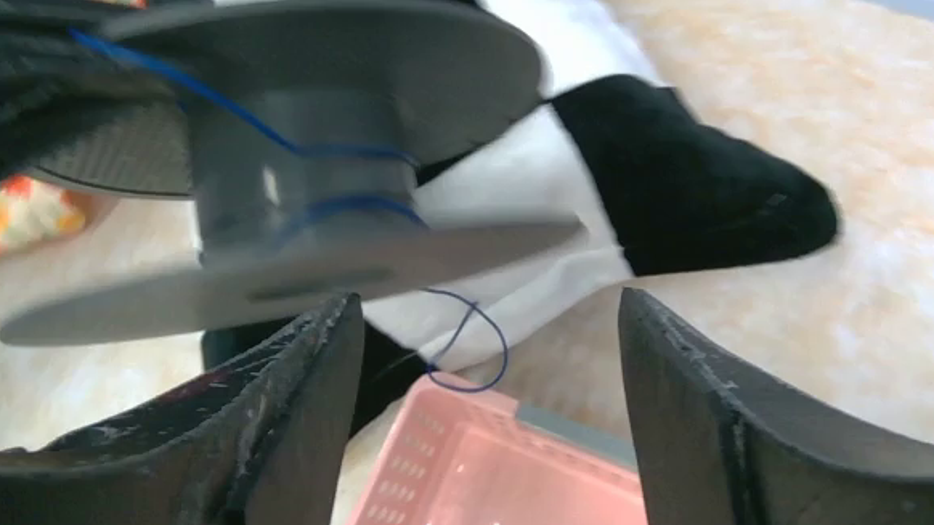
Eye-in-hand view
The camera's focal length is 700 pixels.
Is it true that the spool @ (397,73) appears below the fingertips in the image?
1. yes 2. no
2
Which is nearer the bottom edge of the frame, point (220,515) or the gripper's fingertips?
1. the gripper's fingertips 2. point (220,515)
2
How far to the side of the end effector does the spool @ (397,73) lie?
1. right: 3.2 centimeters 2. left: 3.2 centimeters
2
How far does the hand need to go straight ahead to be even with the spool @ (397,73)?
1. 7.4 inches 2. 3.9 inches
2
